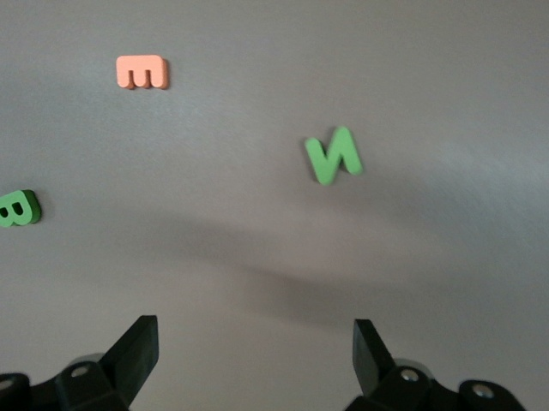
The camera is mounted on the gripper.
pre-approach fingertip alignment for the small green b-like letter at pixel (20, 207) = left 18.2cm; up 5.6cm
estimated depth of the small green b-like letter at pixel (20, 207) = 24.6cm
